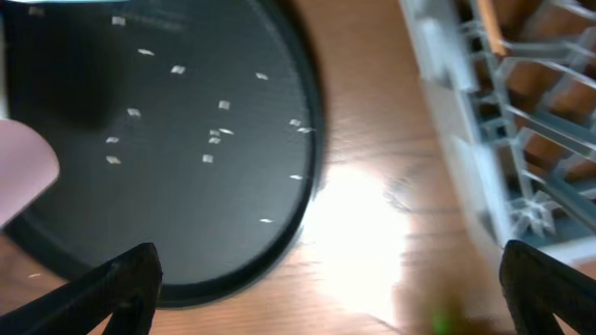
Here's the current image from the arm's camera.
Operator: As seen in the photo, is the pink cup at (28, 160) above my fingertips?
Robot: Yes.
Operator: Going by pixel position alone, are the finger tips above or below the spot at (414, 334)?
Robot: Above.
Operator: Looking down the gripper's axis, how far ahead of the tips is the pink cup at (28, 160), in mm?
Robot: 135 millimeters.
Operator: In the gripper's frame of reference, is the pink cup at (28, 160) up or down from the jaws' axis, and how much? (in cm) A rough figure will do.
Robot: 3 centimeters down.
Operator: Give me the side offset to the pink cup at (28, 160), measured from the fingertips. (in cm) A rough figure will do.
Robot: 21 centimeters to the left.
